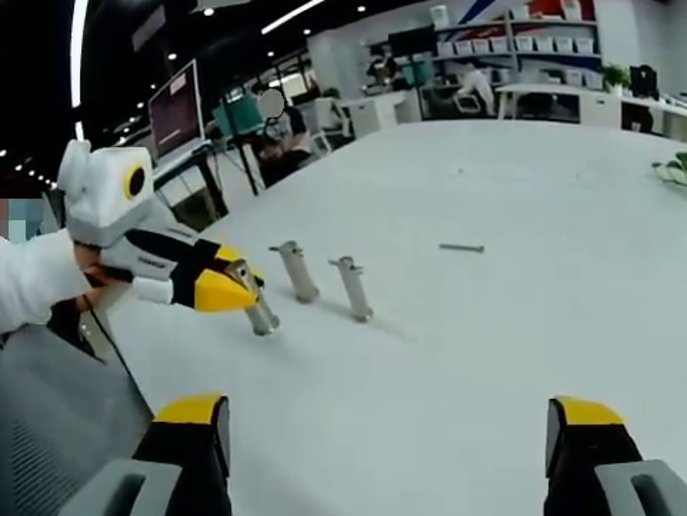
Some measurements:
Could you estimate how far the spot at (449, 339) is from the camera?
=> approximately 22.5 centimetres
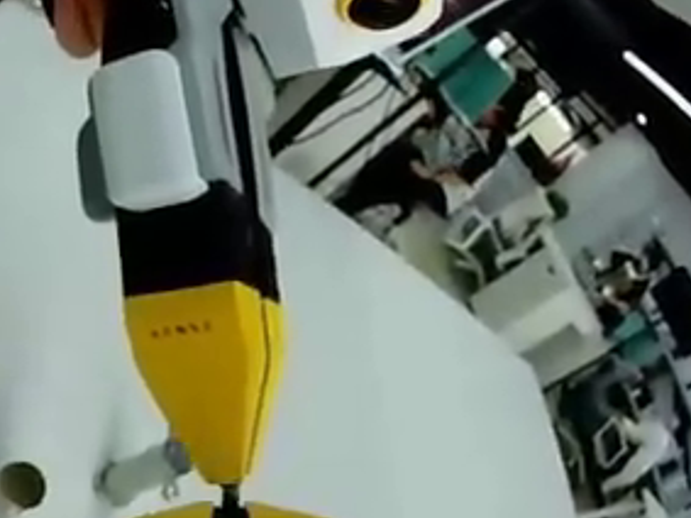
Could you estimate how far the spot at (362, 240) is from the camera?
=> approximately 71.8 centimetres
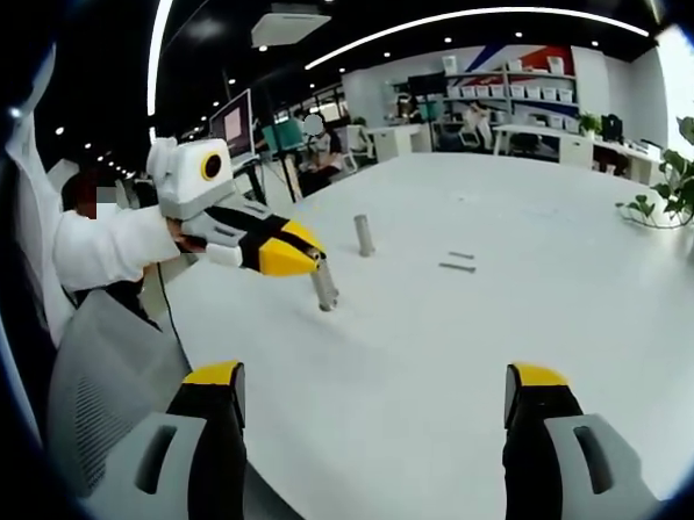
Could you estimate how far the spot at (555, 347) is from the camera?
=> approximately 16.6 centimetres
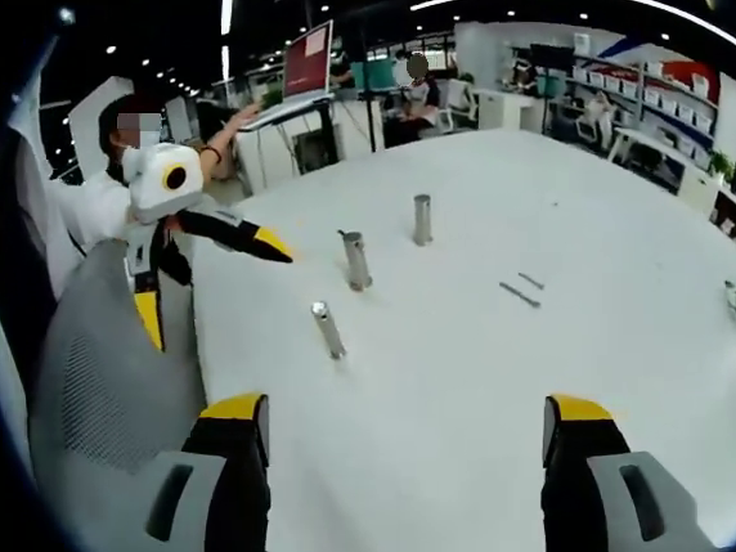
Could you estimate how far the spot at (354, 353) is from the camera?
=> approximately 24.3 centimetres
